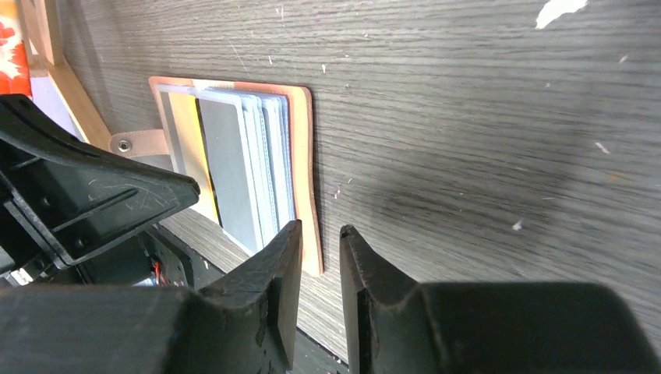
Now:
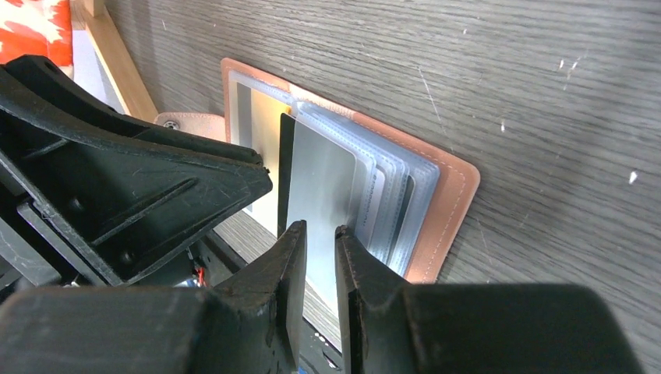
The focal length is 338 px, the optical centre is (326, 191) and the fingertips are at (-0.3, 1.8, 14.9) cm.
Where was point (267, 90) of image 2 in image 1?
[178, 89]
